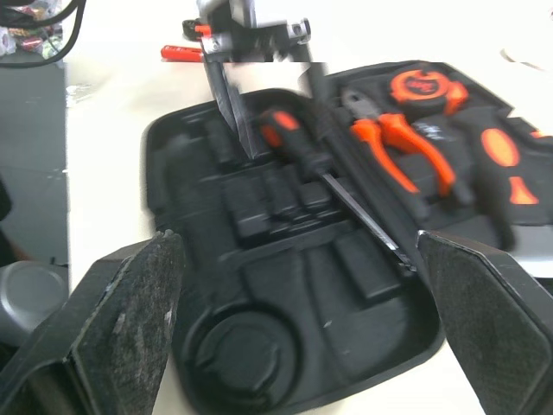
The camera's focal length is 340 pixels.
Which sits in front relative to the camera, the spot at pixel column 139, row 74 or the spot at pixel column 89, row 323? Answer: Looks like the spot at pixel column 89, row 323.
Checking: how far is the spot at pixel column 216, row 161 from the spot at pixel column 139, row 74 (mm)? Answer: It comes to 205 millimeters.
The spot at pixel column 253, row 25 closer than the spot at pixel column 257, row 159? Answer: Yes
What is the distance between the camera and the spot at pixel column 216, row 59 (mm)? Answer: 239 millimeters from the camera.
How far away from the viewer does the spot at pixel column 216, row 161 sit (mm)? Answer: The depth is 271 millimeters.
